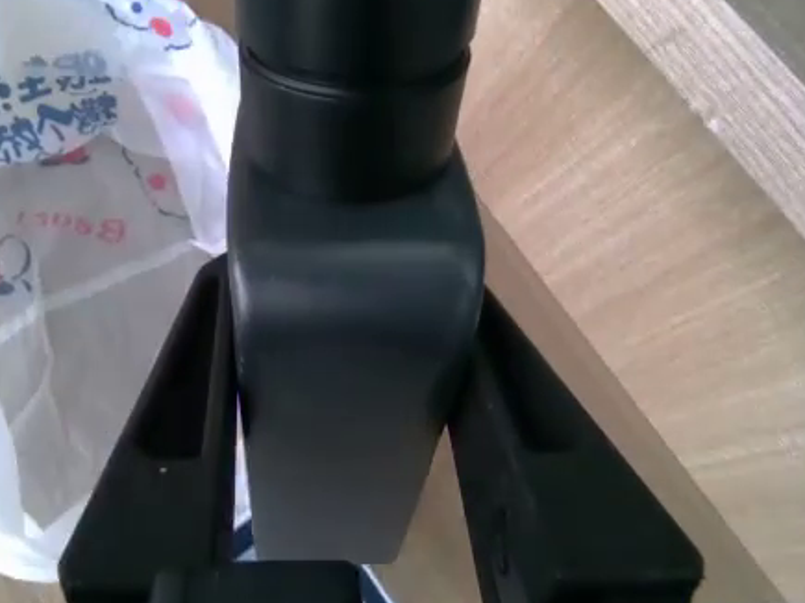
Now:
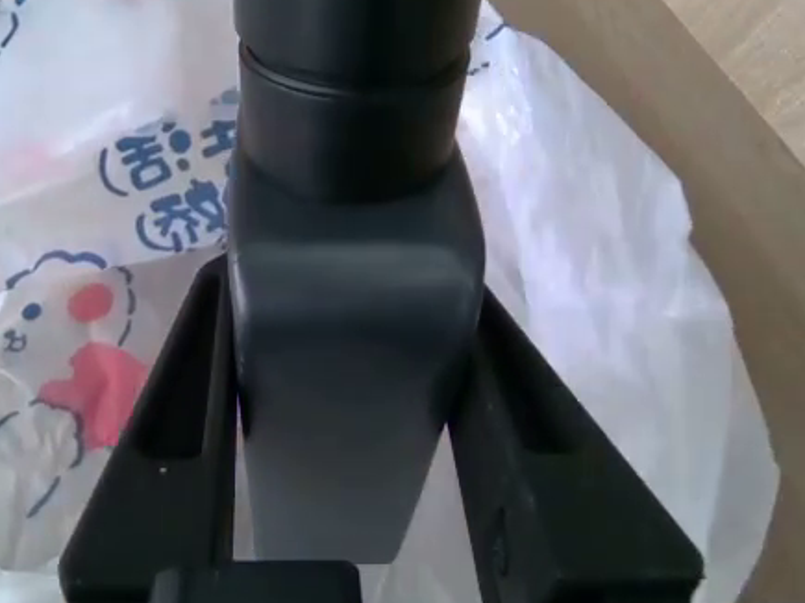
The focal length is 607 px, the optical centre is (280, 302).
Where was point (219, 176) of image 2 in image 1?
[33, 116]
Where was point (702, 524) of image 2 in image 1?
hidden
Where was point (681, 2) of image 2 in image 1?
hidden
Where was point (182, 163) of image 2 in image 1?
[6, 105]
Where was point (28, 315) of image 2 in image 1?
out of view
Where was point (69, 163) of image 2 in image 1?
out of view
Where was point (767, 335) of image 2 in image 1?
hidden
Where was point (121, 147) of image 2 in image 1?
out of view
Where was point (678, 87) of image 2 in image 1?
hidden
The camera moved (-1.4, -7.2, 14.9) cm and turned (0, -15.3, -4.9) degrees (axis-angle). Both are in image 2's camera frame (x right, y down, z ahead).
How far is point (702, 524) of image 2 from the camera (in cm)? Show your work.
Match in image 1: hidden, so can't triangulate
Depth ~ 16.2 cm
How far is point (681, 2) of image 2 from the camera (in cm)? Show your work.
Match in image 1: hidden, so can't triangulate
Depth ~ 32.6 cm
